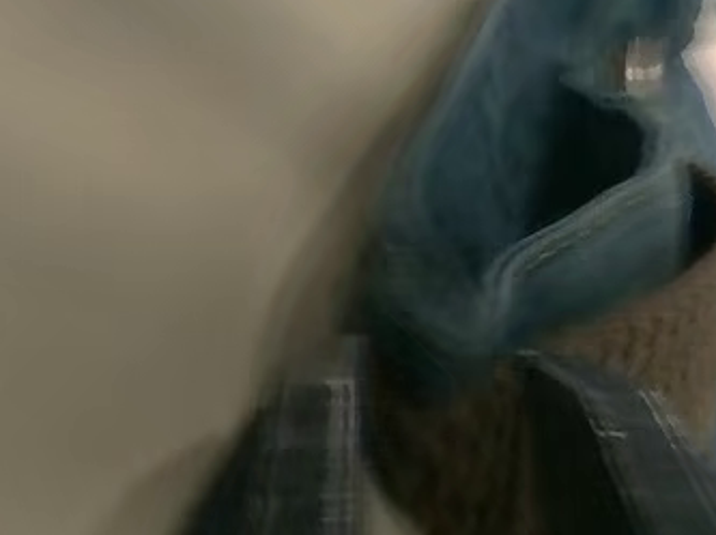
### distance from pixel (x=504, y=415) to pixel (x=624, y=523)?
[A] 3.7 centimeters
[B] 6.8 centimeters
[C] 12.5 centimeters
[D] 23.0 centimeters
A

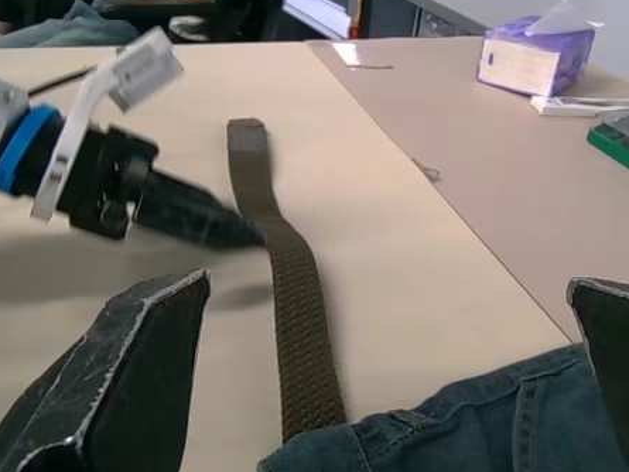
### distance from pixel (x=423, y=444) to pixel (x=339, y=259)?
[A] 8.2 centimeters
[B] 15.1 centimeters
B

